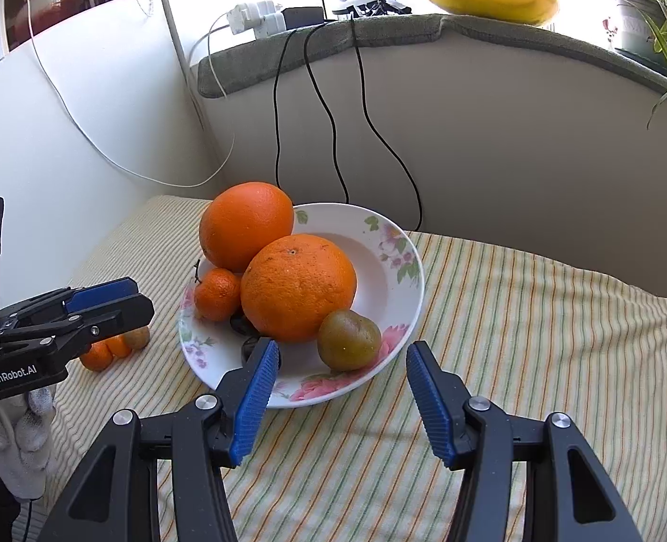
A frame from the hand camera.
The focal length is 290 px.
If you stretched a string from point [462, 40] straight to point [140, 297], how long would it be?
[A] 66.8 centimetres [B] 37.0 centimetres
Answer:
[B] 37.0 centimetres
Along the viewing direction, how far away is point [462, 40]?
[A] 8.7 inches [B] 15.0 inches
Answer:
[A] 8.7 inches
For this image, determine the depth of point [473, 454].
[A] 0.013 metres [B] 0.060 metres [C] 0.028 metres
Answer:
[B] 0.060 metres
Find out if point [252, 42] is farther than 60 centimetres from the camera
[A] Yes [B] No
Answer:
[B] No
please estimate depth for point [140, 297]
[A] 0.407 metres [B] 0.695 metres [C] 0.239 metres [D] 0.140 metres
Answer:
[D] 0.140 metres
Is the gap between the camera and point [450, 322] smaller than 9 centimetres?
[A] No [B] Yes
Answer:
[A] No
